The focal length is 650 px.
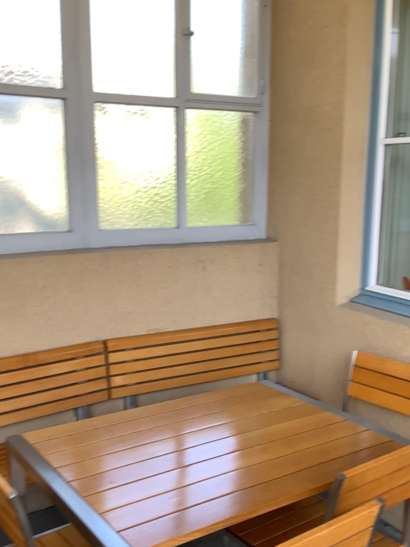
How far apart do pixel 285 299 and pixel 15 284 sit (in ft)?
5.04

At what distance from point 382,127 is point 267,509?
2148mm

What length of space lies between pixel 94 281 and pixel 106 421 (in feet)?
3.29

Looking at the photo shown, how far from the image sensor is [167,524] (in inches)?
66.6

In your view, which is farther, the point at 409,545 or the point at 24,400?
the point at 24,400

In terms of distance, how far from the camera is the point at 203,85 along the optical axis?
3559mm

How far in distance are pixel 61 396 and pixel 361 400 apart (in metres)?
1.44

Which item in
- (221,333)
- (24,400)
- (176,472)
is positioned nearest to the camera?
(176,472)

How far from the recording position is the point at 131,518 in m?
1.72

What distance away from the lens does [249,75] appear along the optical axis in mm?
3695

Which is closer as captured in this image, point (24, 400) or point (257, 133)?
point (24, 400)

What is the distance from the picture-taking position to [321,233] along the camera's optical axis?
3.45 metres

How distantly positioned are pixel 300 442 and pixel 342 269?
1.31 m

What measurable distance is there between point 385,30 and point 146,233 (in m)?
1.58

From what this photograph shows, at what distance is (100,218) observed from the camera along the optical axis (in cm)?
342

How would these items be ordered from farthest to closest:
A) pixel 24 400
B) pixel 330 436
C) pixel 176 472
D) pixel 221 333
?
pixel 221 333, pixel 24 400, pixel 330 436, pixel 176 472

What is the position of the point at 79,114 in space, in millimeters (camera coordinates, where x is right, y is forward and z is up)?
(-627, 3273, 791)

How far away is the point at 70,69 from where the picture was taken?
3232 millimetres

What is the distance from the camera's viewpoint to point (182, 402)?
2631mm

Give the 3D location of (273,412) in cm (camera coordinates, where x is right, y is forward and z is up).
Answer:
(27, 252, -55)

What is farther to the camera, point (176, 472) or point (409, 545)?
point (409, 545)

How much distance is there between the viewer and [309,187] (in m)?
3.50

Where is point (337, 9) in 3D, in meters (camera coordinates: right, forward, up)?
(0.65, 3.22, 1.31)
